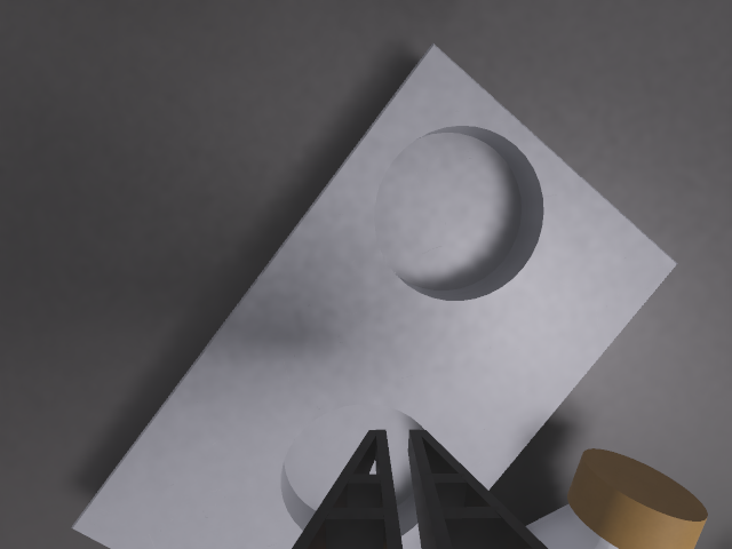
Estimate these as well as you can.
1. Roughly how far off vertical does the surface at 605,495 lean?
about 22°
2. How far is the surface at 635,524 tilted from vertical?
about 53°
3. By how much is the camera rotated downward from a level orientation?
about 78°
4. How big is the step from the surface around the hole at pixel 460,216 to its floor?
about 1.4 centimetres
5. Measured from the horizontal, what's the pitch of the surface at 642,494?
about 90°
